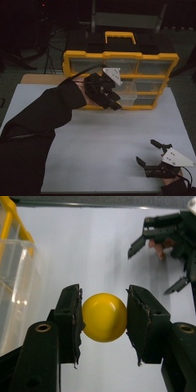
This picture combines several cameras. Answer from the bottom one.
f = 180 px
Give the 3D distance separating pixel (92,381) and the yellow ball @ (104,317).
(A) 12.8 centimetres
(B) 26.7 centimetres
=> B
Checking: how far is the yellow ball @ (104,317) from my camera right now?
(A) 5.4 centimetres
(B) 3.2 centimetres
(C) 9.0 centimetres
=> C
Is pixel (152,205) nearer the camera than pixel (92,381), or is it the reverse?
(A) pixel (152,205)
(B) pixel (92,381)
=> B
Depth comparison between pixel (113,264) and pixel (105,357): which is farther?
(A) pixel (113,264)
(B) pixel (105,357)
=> A
